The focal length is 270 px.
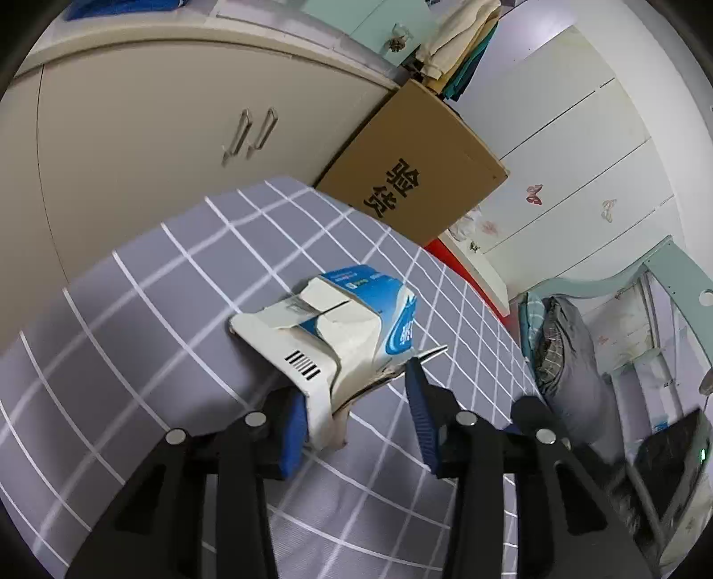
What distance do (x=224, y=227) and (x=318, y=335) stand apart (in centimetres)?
9.2

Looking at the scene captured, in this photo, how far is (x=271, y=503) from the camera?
0.298 ft

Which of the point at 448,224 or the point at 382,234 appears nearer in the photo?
the point at 382,234

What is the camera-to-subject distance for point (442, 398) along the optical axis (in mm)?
89

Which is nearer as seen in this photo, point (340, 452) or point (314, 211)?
point (340, 452)

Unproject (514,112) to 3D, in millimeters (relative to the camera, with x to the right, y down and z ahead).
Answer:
(811, -969, 1019)

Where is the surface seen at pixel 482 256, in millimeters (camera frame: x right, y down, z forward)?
(746, -248, 1525)

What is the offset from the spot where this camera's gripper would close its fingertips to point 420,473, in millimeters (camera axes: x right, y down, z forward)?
(39, 77, 15)

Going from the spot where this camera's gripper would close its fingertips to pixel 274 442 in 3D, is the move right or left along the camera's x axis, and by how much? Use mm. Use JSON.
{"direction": "left", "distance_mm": 24}

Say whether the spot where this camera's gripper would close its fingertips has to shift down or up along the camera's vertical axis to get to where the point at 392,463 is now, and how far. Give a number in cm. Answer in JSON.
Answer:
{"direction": "down", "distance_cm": 6.2}

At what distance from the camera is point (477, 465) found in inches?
2.19

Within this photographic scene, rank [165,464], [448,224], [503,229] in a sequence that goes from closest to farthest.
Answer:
[165,464]
[448,224]
[503,229]

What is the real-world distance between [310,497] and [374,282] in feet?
0.389

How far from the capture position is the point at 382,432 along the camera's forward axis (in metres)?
0.145

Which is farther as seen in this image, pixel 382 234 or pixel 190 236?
pixel 382 234

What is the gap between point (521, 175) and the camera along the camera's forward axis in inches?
47.27

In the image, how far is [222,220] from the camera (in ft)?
0.484

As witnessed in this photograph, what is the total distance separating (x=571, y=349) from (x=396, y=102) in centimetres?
136.8

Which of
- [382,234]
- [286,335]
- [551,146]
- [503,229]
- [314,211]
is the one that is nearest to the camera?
[286,335]

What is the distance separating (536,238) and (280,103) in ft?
5.004

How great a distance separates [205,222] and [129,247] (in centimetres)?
4.9

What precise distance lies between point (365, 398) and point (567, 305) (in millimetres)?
1752

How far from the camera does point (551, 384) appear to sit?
41.00 inches

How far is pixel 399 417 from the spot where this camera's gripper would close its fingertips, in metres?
0.055

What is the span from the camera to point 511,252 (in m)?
1.465

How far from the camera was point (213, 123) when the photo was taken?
12.57 inches

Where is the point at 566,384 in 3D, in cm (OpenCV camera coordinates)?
(102.1, 42.8, 101.8)
